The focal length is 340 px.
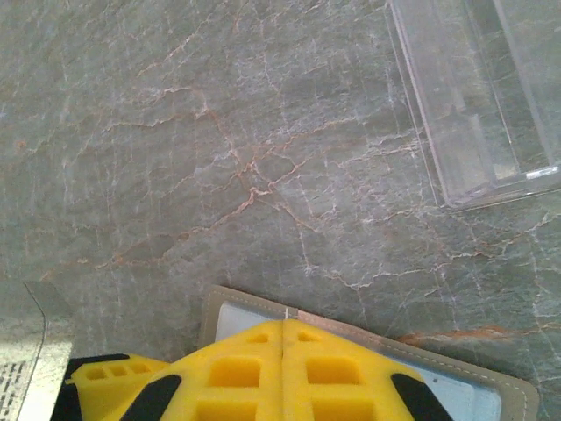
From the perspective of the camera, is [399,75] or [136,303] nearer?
[399,75]

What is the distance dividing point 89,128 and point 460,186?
0.271 metres

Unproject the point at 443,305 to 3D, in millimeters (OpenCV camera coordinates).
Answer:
(69, 42, 147)

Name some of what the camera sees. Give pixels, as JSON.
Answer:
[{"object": "clear slotted plastic stand", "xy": [478, 96]}]

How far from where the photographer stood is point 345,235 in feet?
0.555

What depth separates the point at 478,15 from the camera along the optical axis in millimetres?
147

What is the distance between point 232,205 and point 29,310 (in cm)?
11.3

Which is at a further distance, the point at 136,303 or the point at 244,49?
the point at 136,303

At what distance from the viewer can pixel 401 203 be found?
157mm

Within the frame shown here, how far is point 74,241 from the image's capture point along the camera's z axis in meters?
0.274

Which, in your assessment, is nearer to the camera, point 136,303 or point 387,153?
point 387,153

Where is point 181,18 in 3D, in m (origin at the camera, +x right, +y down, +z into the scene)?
(-0.071, -0.129, 0.233)

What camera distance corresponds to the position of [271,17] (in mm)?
198

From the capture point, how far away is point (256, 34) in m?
0.202

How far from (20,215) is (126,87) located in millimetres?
173

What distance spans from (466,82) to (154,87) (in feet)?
0.647

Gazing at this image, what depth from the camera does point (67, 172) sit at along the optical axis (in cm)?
28.5

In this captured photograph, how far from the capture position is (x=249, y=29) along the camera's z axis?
0.205 meters
